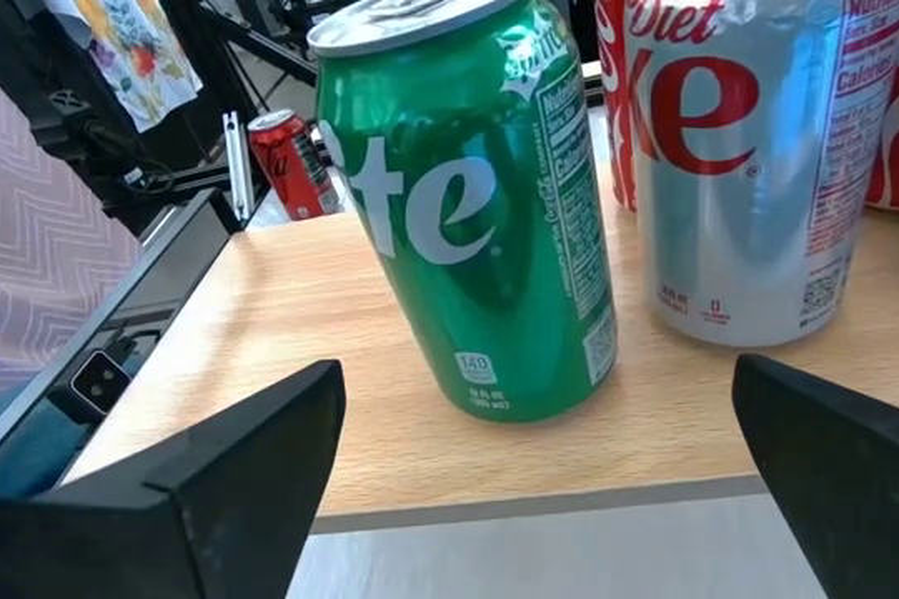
If a scanner swept across the photo starting from its right edge, which would it reach first, the silver can at <741, 167> or the green can at <465, 217>? Answer: the silver can
Would packing the silver can at <741, 167> away shrink the tally of items left of the gripper in the camera's view? Answer: no
